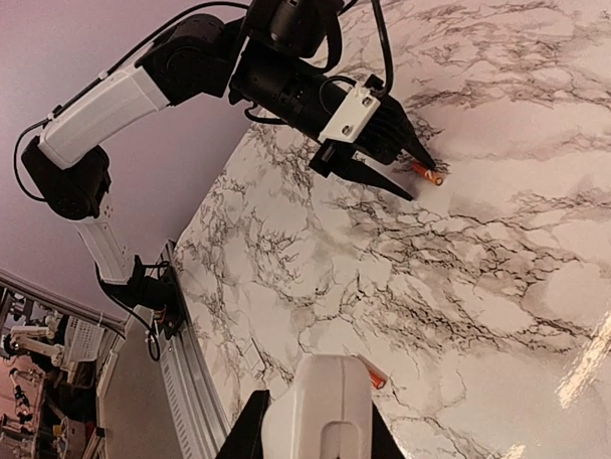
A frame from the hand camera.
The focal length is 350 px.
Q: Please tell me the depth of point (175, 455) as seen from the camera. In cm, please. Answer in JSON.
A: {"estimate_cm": 43.5}
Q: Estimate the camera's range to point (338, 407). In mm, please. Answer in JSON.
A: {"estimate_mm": 58}
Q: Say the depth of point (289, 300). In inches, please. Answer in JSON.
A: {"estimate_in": 15.9}
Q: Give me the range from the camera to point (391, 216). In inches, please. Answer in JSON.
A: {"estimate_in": 13.5}
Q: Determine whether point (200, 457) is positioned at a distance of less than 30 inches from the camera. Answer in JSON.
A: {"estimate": true}
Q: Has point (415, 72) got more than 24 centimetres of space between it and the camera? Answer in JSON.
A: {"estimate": true}
